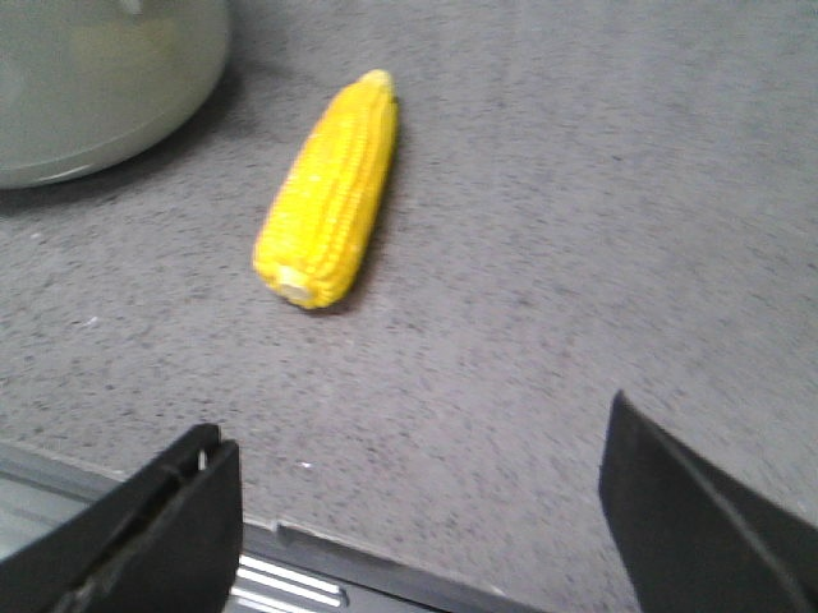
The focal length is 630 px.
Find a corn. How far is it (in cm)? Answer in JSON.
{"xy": [313, 236], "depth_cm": 30.5}
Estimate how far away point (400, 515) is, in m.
0.274
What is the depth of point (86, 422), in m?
0.296
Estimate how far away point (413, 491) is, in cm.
28.0
